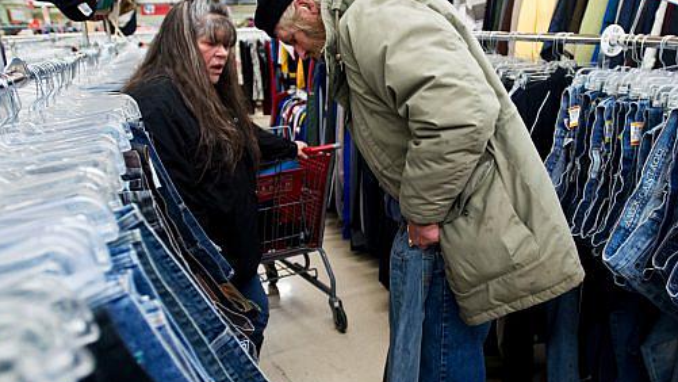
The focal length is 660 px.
Determine whether the woman with long gray hair is narrower than 24 centimetres. -> No.
